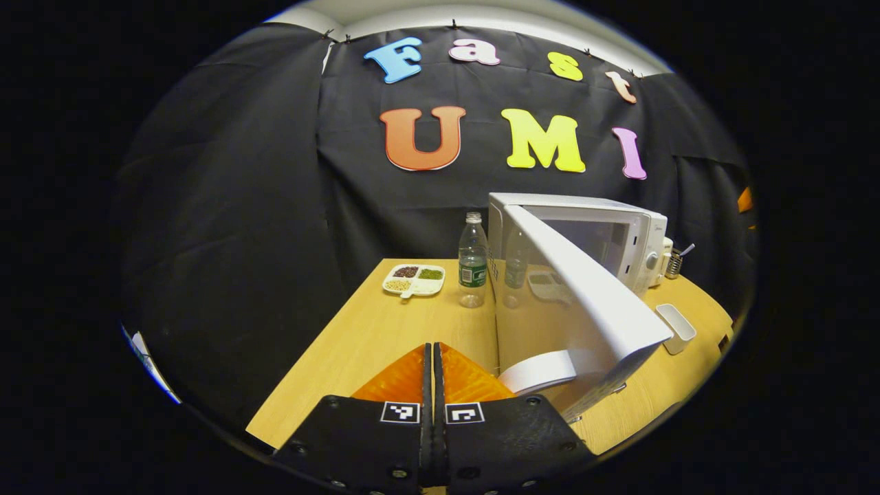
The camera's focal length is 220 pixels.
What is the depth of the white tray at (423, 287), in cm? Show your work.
True size ≈ 16.3 cm
Edges: (383, 281), (443, 281)
Size in pixels = 443 - 383 = 60 px
Depth = focal length × true size / size in pixels = 220 × 16.3 / 60 = 59.8 cm
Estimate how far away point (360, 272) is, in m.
0.861
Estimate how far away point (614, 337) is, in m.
0.064
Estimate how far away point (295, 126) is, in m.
0.560
